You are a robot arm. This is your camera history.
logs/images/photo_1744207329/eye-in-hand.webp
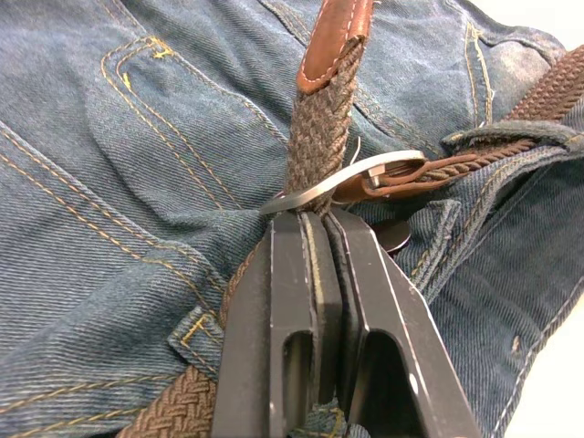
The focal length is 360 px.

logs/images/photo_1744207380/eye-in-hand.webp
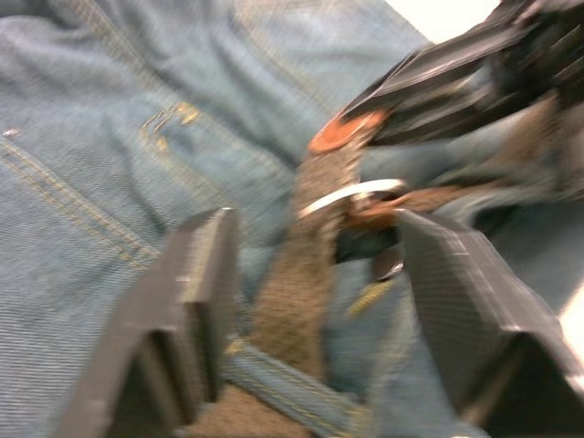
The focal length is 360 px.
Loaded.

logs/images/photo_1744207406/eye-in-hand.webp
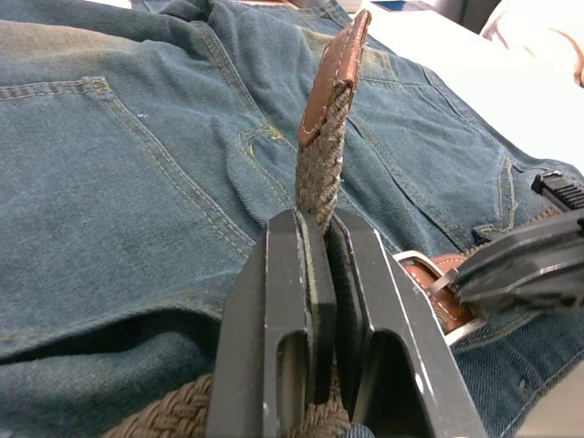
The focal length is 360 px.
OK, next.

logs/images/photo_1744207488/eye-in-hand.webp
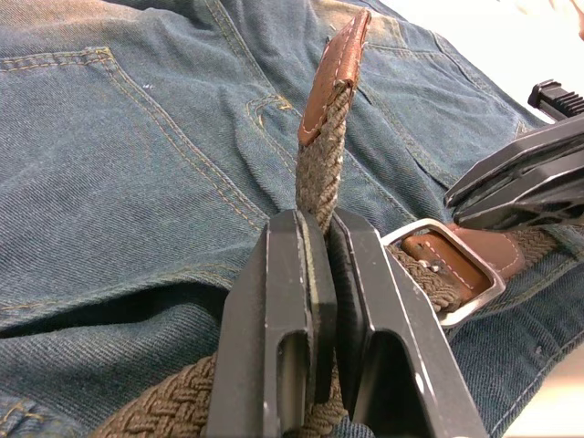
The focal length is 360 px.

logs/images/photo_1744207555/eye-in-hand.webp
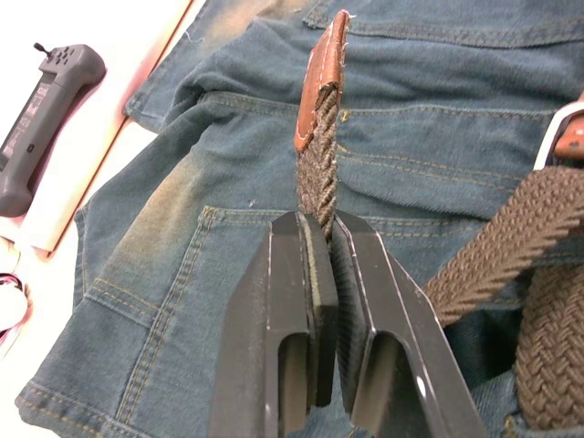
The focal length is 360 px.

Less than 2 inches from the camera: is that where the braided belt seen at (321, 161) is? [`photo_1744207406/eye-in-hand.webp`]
Nope
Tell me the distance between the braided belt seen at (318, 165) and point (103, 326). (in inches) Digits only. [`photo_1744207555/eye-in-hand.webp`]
8.1
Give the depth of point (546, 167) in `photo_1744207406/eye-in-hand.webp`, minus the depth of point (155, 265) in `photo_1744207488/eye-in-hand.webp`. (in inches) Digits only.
7.1
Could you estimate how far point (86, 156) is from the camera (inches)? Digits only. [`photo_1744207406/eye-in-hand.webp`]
7.4
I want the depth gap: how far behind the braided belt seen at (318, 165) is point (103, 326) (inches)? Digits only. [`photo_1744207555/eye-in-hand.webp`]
5.4
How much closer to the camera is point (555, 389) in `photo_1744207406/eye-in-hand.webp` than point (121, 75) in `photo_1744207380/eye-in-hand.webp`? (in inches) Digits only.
1.7
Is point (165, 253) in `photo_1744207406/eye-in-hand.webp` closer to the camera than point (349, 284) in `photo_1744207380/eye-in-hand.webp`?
Nope
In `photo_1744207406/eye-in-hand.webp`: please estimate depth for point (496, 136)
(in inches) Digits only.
14.8
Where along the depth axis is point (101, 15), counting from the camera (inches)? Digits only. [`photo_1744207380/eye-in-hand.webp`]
9.1
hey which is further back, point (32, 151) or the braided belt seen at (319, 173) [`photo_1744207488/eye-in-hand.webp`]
point (32, 151)
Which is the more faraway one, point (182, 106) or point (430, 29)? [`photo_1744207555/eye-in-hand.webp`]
point (182, 106)
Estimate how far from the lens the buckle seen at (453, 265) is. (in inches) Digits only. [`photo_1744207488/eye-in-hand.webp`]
5.9
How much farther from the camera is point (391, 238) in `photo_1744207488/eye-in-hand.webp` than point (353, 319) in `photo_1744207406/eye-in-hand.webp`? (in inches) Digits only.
3.7
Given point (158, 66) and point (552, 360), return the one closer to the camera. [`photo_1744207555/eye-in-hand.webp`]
point (552, 360)
